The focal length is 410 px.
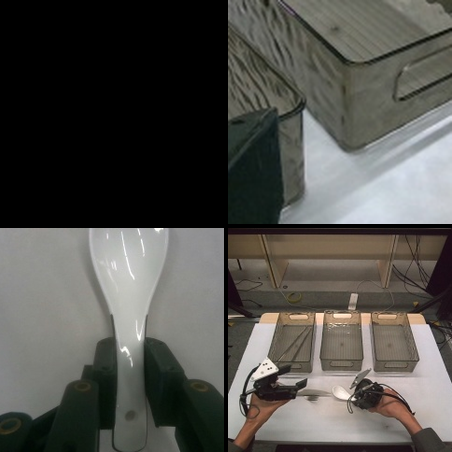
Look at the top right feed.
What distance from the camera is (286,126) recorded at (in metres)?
0.200

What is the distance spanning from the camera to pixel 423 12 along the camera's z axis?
376 millimetres

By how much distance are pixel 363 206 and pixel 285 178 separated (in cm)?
5.3

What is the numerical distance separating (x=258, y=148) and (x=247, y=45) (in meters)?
0.157

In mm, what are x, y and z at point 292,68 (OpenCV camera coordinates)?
(-33, -32, 298)

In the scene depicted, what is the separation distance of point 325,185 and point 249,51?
0.305 feet

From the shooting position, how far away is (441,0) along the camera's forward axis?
349 mm

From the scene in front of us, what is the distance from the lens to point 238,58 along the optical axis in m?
0.260

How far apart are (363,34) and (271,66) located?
0.174 metres

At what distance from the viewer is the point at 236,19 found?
0.361 m

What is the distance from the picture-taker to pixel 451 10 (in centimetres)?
34.2

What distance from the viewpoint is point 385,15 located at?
401 millimetres

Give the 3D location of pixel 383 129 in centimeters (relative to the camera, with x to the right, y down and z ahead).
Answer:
(3.1, 1.2, 28.0)

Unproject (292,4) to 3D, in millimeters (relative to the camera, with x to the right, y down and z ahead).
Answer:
(-45, -107, 411)

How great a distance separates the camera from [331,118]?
0.274 m

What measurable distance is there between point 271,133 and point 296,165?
132mm

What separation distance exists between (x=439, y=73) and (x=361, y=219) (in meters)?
0.152

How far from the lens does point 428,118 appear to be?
11.84 inches
